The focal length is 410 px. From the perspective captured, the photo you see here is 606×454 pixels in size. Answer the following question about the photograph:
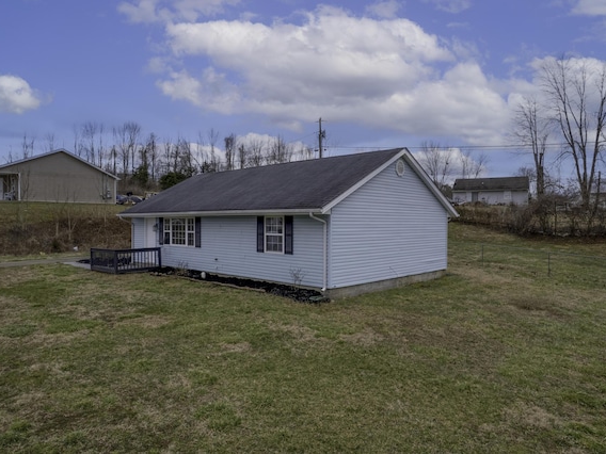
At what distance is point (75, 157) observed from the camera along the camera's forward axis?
33.4m

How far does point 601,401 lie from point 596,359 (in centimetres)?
189

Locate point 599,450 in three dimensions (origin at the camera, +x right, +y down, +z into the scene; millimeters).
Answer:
(2925, 2209, 4067)

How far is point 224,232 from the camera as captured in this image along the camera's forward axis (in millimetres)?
13757

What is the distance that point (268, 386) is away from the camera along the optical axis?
537cm

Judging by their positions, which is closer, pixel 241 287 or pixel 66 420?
pixel 66 420

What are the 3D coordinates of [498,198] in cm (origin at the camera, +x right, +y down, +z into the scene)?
(2461, -356, 5153)

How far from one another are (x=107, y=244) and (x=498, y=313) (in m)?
23.8

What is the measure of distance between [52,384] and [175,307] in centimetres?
453

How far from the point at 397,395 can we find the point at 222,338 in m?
3.49

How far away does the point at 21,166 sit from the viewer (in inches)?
1193

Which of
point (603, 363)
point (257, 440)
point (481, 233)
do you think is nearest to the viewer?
point (257, 440)

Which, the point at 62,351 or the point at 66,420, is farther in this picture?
the point at 62,351

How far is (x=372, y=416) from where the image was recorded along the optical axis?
4.63 meters

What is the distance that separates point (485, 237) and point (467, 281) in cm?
1564

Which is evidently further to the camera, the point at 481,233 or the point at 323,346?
the point at 481,233

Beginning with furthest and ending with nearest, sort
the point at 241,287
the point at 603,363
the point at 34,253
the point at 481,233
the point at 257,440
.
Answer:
the point at 481,233, the point at 34,253, the point at 241,287, the point at 603,363, the point at 257,440

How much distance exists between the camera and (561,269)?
1732cm

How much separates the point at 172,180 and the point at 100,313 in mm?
29575

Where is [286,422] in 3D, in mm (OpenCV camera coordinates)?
(-182, 2143, 4439)

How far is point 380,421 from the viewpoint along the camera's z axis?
4513 mm

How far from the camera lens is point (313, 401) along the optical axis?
4972 millimetres

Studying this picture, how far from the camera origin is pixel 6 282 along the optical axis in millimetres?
13133
